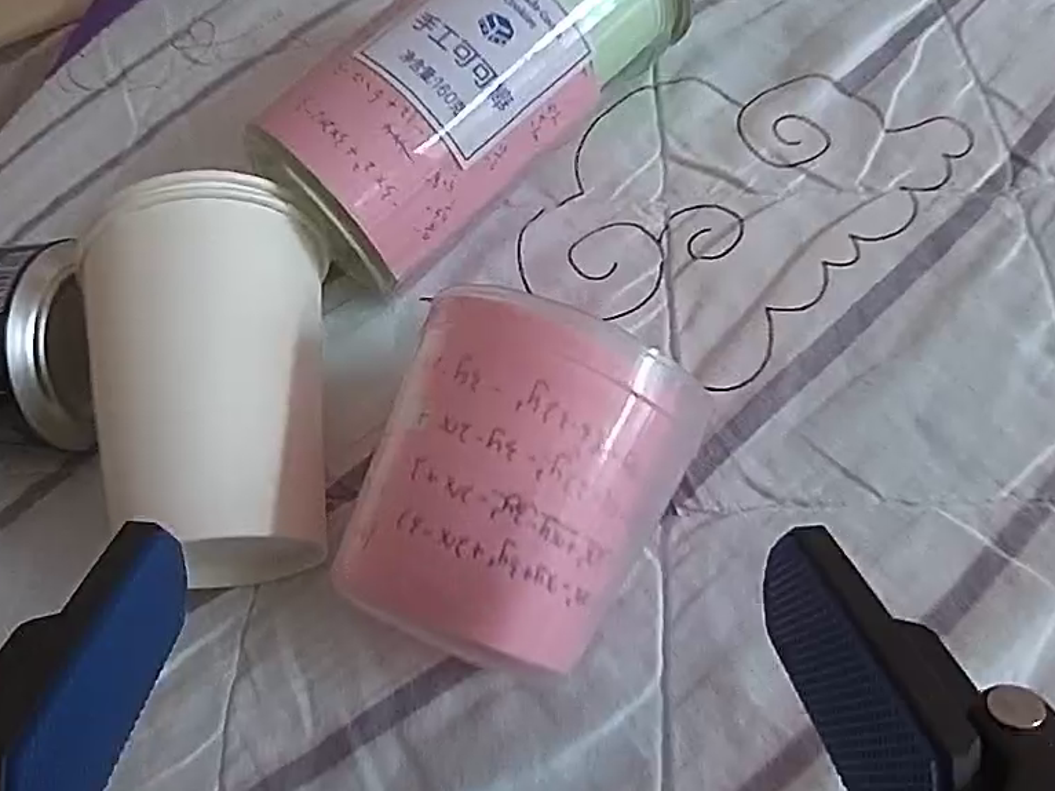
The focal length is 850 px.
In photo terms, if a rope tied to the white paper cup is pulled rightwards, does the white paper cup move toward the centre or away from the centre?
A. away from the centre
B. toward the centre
B
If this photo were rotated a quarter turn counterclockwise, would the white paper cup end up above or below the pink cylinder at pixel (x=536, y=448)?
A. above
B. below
B
